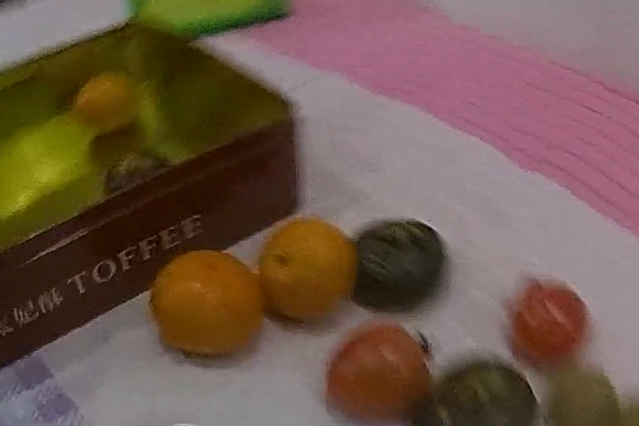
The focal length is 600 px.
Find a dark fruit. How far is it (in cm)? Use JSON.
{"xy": [398, 257], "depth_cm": 22.8}
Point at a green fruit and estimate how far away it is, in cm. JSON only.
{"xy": [579, 406], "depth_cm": 18.6}
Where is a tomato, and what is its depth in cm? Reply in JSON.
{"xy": [547, 327], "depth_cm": 20.5}
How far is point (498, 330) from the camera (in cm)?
23.1
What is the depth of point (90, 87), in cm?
30.8
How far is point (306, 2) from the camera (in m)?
0.481
